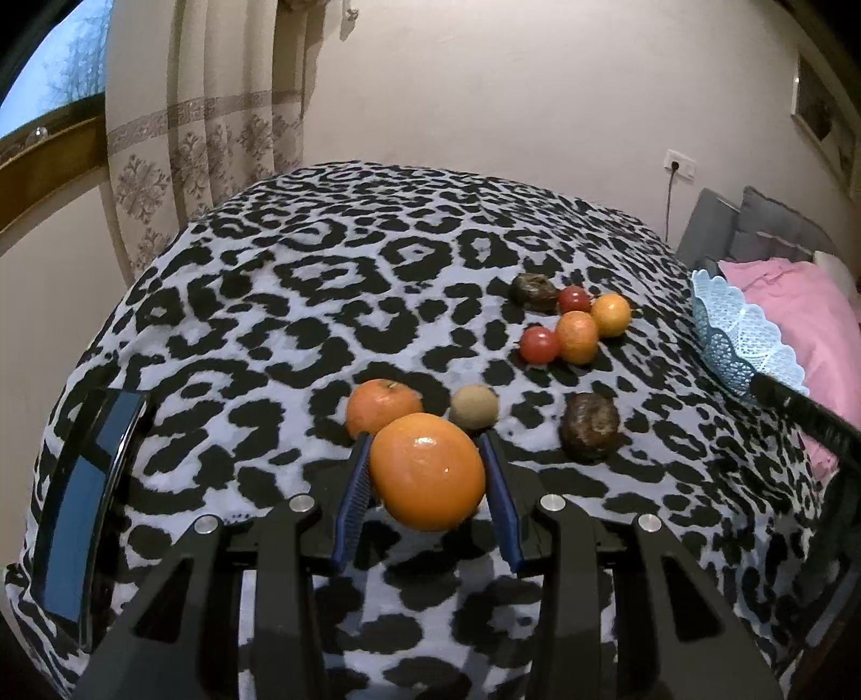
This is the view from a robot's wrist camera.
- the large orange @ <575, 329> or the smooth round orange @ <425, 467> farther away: large orange
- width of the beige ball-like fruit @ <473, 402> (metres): 0.027
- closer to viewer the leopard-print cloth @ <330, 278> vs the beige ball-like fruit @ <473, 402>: beige ball-like fruit
